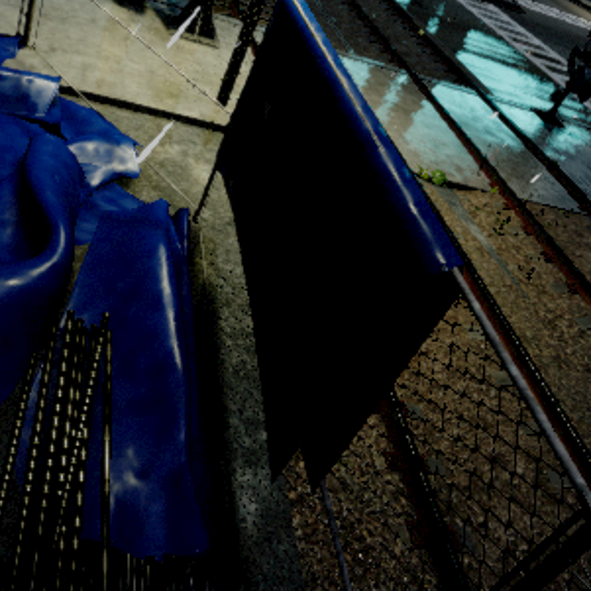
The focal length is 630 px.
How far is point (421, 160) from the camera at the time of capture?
1157cm

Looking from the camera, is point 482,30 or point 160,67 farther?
point 482,30

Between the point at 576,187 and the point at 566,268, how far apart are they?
3.51m

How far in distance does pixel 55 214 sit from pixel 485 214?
764 cm

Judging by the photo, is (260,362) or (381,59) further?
(381,59)

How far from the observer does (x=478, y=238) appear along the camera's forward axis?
10448 millimetres

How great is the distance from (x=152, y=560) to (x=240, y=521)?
84 centimetres

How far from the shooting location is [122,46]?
10382 mm

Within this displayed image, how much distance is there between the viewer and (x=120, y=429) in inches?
209

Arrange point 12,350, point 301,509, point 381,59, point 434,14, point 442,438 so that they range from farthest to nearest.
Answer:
point 434,14, point 381,59, point 442,438, point 301,509, point 12,350

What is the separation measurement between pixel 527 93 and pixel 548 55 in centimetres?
743

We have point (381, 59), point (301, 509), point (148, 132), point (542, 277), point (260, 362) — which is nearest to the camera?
point (260, 362)

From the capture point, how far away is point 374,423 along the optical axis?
641 cm

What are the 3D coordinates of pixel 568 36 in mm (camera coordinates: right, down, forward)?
(13542, -12927, 30601)

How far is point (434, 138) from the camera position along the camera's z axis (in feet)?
41.5

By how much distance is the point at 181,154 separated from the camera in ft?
29.0

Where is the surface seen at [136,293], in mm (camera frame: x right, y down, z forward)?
(-1560, -42, 6134)

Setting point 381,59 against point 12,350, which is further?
point 381,59

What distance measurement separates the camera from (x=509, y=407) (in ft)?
24.4

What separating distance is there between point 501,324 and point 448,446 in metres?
2.29

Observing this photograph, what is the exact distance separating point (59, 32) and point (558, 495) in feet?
31.4

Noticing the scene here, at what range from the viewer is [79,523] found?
15.1 feet

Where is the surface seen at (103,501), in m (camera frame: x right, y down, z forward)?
(-1.40, 1.43, 4.78)
